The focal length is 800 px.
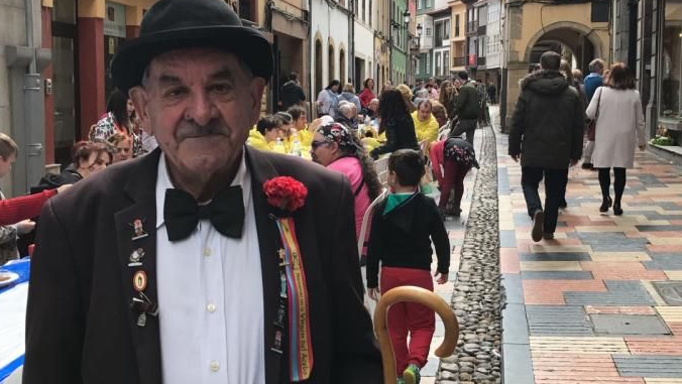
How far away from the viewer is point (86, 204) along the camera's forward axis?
1727mm

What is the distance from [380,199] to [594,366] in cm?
148

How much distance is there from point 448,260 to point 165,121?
298 cm

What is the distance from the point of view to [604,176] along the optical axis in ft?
29.4

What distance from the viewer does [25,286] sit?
395 cm

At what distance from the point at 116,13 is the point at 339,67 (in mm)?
16518

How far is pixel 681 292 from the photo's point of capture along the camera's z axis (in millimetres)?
5690

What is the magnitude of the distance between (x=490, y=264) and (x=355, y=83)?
995 inches

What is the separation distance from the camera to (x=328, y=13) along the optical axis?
25.7 m

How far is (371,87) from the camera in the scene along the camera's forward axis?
925 inches

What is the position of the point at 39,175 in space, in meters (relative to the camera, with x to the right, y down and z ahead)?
(-3.61, -0.20, 9.76)

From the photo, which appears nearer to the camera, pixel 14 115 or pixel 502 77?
pixel 14 115

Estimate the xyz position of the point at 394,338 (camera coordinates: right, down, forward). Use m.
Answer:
(0.29, 0.78, 4.28)

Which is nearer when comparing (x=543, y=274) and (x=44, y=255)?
(x=44, y=255)

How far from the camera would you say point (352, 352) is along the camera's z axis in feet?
6.28

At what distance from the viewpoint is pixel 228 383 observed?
171 cm

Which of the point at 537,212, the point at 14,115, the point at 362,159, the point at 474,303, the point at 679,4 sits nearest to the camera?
the point at 362,159

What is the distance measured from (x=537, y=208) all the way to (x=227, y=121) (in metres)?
6.25

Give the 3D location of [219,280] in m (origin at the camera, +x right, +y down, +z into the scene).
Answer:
(-0.26, 0.19, 1.72)

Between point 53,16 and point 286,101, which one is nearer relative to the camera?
point 53,16

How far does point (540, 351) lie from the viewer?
4.58 metres

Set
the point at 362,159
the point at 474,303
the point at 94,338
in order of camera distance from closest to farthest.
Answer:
the point at 94,338
the point at 362,159
the point at 474,303

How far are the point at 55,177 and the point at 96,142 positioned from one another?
386mm
